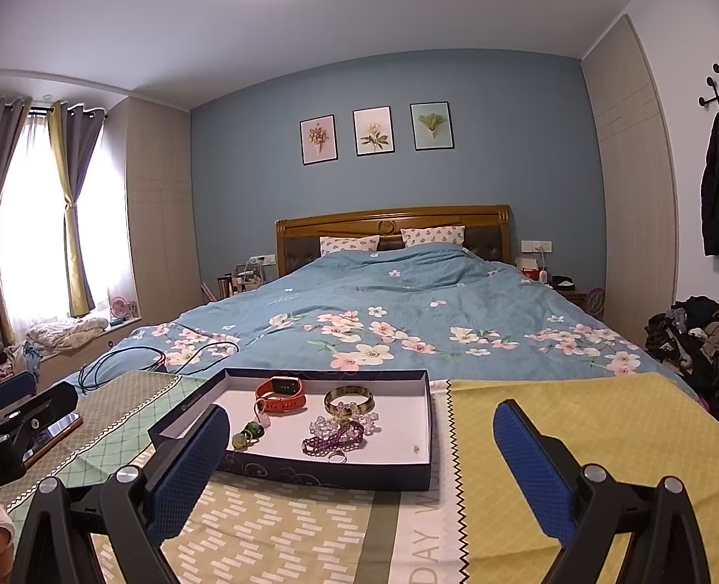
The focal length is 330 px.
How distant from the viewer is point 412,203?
2.386 meters

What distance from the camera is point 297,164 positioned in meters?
2.527

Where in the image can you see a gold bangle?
(350, 400)

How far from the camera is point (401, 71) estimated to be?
2189mm

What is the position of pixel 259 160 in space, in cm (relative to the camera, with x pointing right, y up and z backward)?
(-86.2, 115.8, -259.3)

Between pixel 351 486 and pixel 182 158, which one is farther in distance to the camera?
pixel 182 158

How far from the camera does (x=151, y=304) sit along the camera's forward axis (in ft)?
7.558

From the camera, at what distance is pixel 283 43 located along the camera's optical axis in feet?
6.139

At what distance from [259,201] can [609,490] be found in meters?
2.896

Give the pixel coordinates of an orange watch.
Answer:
(281, 393)

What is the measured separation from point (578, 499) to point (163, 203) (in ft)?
10.111

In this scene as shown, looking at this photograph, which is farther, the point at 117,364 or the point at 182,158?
the point at 182,158

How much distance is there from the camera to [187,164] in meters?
2.688

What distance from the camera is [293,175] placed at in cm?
255.3

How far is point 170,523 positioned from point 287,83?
10.139ft

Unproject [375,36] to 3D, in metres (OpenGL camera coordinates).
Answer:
(0.118, 1.940, -1.900)

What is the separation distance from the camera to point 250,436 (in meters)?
0.325

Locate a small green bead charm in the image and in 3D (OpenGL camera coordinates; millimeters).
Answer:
(251, 429), at (-122, -154, -331)

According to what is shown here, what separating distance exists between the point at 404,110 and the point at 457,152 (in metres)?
0.530

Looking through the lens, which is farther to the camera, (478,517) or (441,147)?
(441,147)
